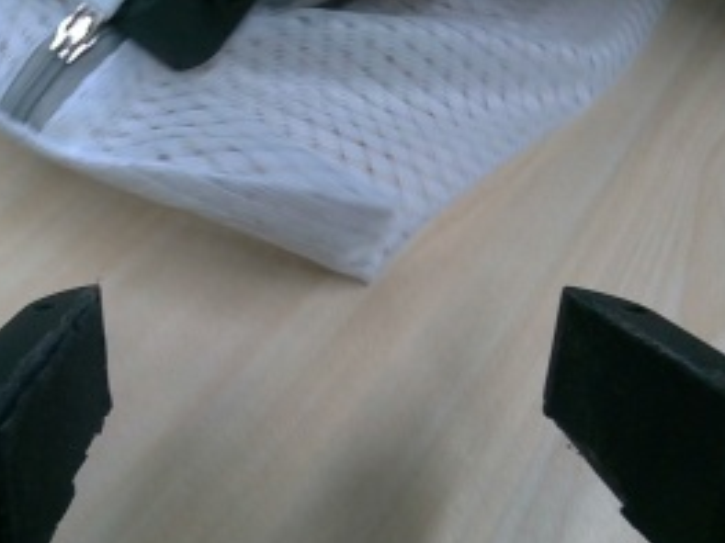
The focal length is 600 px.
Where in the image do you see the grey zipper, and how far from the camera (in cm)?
(37, 81), 12.5 cm

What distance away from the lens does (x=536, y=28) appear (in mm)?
189

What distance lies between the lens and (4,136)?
0.148 meters

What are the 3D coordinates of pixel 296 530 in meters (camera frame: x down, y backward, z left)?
(0.050, -0.115, 0.013)

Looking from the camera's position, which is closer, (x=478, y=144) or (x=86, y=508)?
(x=86, y=508)

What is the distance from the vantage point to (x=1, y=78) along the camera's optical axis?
0.403ft

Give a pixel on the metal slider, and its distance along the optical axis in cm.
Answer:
(75, 37), 12.7 cm

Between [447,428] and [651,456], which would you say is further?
[447,428]

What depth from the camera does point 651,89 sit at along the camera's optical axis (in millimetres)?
202

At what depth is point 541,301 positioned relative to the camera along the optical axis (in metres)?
0.153

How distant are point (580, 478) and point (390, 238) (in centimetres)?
6.7

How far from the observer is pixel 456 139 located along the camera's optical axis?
169 millimetres

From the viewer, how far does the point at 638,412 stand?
8.4 centimetres

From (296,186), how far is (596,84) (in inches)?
4.69

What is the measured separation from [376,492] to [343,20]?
121mm

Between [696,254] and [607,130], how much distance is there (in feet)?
0.145

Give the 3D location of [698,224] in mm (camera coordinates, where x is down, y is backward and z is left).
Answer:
(-13, -176, -90)

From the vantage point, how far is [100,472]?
0.112 meters

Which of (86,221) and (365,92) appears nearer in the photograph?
(86,221)
